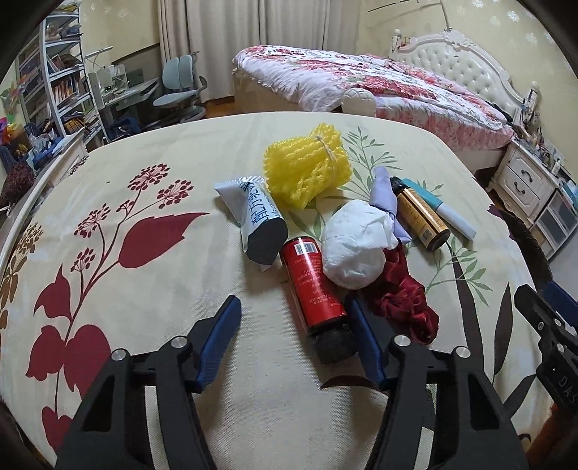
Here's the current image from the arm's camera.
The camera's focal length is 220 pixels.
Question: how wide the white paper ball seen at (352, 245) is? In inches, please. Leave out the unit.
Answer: 1.4

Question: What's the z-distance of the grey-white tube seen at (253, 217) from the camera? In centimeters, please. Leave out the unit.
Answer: 12.7

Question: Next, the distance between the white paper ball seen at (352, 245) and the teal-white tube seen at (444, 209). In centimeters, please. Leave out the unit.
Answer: 13.4

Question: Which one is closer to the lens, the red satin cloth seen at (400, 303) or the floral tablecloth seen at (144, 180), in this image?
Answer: red satin cloth

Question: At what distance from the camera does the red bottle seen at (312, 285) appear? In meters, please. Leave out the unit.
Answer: 0.109

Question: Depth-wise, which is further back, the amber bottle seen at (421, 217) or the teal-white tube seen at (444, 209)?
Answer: teal-white tube

